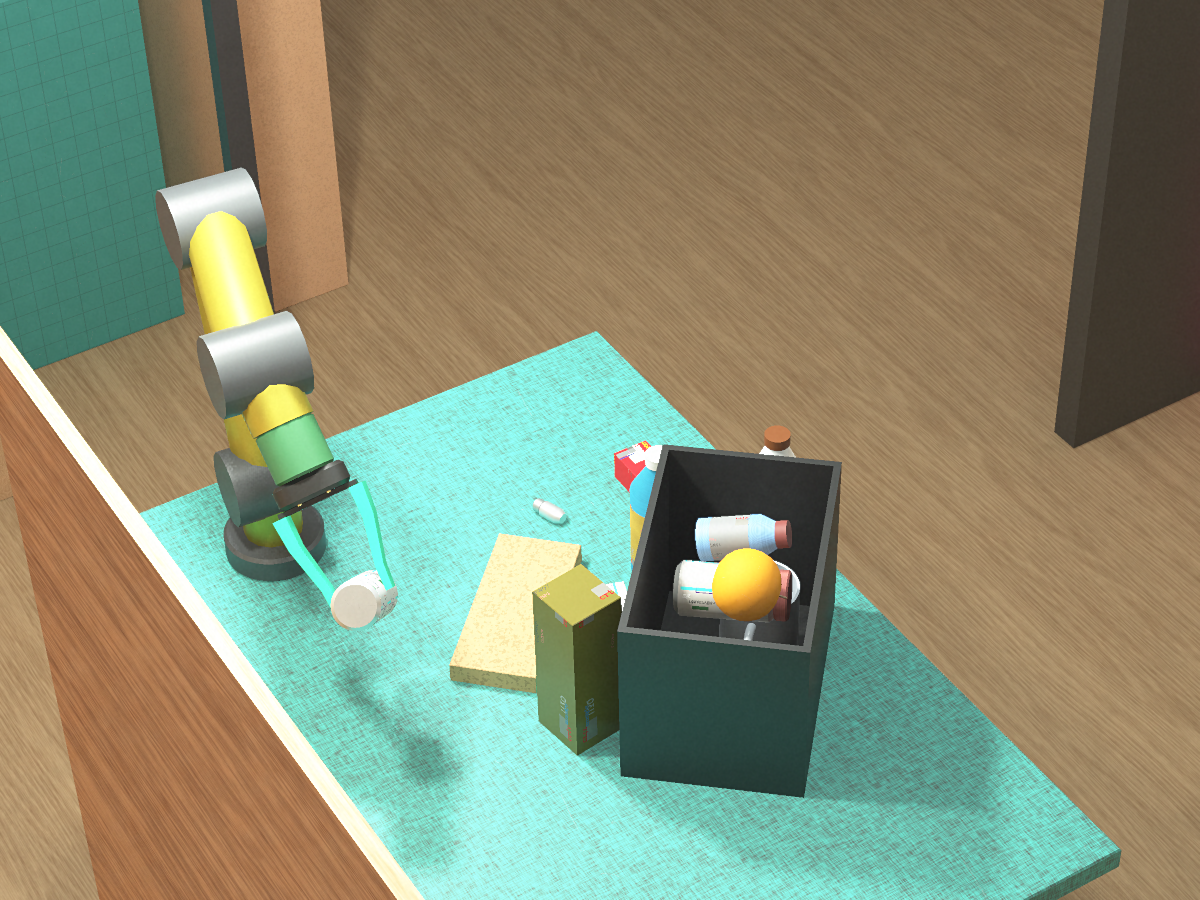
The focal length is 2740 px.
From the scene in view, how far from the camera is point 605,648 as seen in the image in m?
2.928

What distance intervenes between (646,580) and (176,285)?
220.4cm

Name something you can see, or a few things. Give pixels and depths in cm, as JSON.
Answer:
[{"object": "bottle", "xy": [740, 535], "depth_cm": 296.3}, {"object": "plug", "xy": [549, 511], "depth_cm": 327.6}]

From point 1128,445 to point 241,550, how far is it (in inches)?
78.31

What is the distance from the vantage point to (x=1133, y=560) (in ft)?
14.674

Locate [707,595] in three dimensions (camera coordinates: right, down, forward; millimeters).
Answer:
(116, 157, 2965)

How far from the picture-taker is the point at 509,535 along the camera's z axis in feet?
10.607

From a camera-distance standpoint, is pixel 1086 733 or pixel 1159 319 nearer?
pixel 1086 733

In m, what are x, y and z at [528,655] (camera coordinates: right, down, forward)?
(-0.080, 0.231, 3.082)

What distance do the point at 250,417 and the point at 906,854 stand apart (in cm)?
82.8

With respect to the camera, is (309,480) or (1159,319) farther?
(1159,319)

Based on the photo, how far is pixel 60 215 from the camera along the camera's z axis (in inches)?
186.62

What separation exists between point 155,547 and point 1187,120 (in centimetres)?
218.9

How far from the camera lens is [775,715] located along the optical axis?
2.872 meters

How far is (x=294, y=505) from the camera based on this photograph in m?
2.882

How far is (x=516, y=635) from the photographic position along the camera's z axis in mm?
3106

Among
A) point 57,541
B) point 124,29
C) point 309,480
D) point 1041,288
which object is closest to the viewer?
point 309,480

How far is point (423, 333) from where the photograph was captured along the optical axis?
496.1 centimetres
